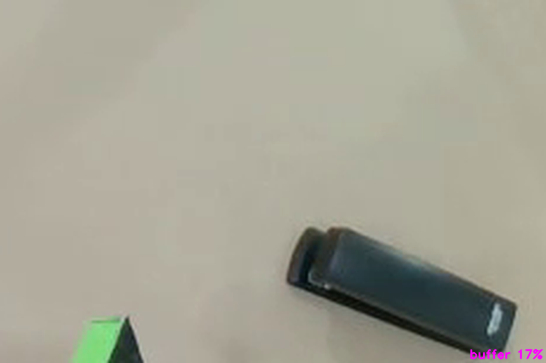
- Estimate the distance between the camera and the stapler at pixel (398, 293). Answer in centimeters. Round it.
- 41 centimeters
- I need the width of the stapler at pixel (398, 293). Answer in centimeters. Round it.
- 4 centimeters
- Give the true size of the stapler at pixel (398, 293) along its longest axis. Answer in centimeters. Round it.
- 12 centimeters
